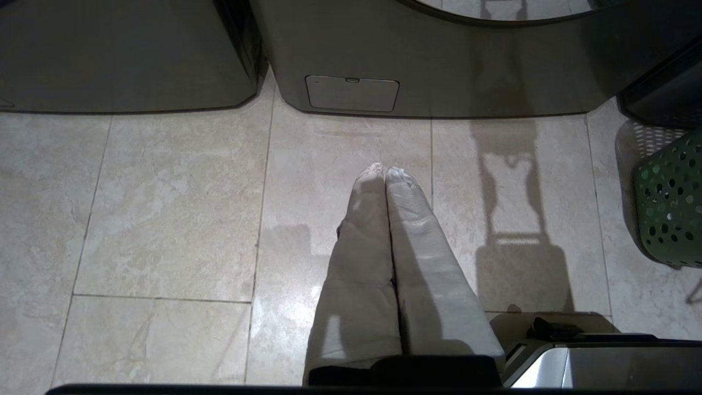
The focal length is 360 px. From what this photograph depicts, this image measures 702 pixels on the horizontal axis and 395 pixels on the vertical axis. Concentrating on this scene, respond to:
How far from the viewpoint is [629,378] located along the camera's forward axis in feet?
1.356

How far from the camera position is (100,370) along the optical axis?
63.5 centimetres

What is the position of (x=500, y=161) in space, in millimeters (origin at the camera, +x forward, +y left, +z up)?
(733, -307, 76)

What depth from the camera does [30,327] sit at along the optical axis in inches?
25.69

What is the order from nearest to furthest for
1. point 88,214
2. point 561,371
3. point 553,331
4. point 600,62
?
point 561,371 < point 553,331 < point 600,62 < point 88,214

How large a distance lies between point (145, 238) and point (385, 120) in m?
0.531

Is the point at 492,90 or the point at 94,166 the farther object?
the point at 94,166

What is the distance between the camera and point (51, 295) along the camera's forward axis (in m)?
0.666

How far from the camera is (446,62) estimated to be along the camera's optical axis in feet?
1.820

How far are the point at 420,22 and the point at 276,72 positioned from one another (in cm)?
27.4

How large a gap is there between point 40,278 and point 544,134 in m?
1.032

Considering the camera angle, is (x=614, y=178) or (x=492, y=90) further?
(x=614, y=178)

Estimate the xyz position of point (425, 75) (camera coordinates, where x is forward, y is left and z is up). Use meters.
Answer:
(0.590, -0.123, 0.201)

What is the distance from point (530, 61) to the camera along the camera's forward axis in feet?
1.801

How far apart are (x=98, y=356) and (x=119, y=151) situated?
0.391 metres

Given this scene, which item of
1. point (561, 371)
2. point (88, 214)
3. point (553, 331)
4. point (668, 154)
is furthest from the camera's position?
point (88, 214)

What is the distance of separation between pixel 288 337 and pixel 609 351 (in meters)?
0.482

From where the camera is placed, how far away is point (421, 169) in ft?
2.389

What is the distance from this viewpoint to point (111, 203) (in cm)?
70.8

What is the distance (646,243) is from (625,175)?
14.5cm

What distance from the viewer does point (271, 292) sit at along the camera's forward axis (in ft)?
2.193

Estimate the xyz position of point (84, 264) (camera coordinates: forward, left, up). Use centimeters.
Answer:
(68.1, 50.6, -12.6)

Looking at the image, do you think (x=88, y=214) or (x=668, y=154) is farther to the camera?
(x=88, y=214)
